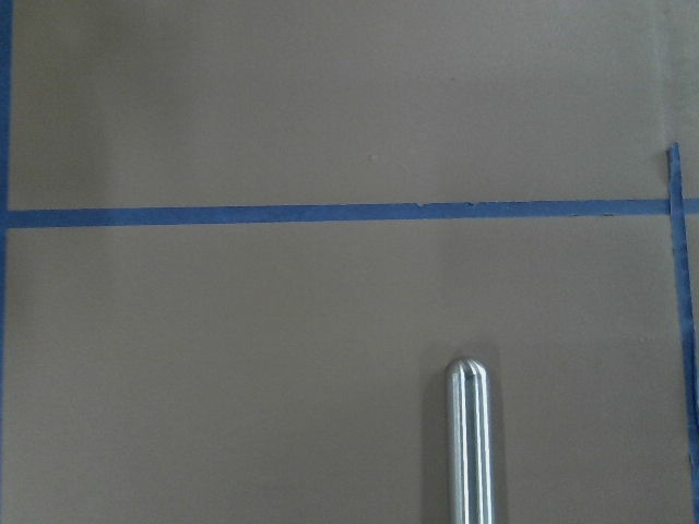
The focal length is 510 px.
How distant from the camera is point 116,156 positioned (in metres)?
0.282

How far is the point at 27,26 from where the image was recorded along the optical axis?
28.1 cm

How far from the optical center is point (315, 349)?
28.7 cm

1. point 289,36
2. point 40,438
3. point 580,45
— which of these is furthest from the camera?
point 580,45

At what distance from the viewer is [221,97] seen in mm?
291

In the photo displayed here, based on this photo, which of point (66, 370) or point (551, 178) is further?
point (551, 178)

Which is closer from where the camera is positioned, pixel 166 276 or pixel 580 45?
pixel 166 276

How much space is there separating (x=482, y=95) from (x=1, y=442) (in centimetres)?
33.1

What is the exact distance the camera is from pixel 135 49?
0.942ft

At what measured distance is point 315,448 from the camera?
28.3 cm

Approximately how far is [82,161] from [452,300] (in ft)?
0.730

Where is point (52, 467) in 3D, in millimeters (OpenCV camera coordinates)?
(-157, 107, 267)

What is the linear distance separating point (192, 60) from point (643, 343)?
0.315m

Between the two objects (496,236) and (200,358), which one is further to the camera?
(496,236)

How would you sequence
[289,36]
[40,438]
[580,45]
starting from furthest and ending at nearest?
[580,45]
[289,36]
[40,438]

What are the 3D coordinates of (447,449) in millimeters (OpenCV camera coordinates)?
(55, 105, 290)

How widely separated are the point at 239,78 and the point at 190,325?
14.4cm

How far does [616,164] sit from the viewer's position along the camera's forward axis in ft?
1.032

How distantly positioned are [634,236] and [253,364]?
241 millimetres

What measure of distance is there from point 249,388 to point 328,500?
0.076m

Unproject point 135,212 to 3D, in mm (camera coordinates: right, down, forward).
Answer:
(-118, -29, 281)

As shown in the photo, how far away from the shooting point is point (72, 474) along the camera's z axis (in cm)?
26.8

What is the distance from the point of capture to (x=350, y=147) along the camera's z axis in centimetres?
29.7
